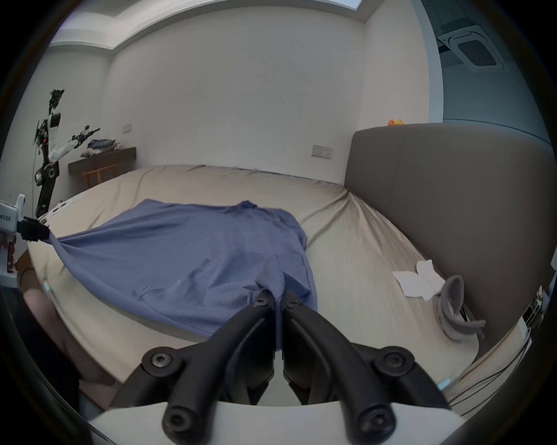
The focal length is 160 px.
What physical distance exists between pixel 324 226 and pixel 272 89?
1.26m

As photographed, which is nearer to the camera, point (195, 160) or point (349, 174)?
point (349, 174)

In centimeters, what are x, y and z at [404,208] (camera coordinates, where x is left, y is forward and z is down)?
(-54.4, 57.5, -6.3)

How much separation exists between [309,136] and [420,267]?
4.102ft

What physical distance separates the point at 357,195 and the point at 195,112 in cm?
155.5

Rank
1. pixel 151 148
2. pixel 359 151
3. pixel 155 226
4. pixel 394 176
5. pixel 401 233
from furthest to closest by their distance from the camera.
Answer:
pixel 151 148 > pixel 359 151 > pixel 394 176 > pixel 401 233 > pixel 155 226

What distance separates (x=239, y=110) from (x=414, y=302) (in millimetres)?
1595

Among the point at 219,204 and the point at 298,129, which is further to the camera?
the point at 298,129

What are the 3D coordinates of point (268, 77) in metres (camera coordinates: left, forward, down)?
(0.084, 1.028, -1.225)

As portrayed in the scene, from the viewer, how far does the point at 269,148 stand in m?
1.32

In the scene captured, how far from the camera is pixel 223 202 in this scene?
65.9 cm

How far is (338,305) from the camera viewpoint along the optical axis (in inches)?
10.74

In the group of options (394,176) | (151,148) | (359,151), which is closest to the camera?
(394,176)

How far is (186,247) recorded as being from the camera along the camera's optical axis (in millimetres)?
339

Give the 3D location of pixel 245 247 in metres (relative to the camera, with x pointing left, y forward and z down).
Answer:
(0.076, 0.371, 0.056)

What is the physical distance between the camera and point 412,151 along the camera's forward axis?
0.51 meters

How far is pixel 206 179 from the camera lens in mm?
964

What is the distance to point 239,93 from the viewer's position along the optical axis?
1.10 metres

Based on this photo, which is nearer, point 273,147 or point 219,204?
point 219,204

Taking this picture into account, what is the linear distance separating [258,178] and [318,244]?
2.700ft

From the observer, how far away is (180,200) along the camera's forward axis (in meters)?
0.62

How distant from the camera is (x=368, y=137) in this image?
912mm

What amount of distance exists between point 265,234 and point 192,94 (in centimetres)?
157.5
